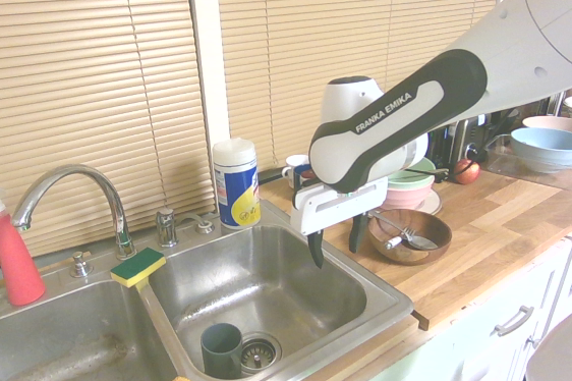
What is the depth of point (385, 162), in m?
0.536
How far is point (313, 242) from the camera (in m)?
0.740
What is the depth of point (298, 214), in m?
0.681
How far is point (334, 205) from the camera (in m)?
0.702
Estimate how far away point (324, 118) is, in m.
0.648
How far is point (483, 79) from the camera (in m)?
0.386
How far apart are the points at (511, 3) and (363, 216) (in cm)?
45.4
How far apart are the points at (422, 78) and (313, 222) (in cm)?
33.6
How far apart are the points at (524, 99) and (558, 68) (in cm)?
4.2
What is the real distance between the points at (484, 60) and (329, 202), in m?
0.359
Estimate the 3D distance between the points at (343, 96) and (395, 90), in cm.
16.4
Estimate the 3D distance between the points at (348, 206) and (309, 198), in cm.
9.5
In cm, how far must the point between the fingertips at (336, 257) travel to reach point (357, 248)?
4.6
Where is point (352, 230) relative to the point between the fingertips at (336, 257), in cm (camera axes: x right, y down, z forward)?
3.2, -5.2, 0.0
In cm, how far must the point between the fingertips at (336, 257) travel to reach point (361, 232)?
6.9
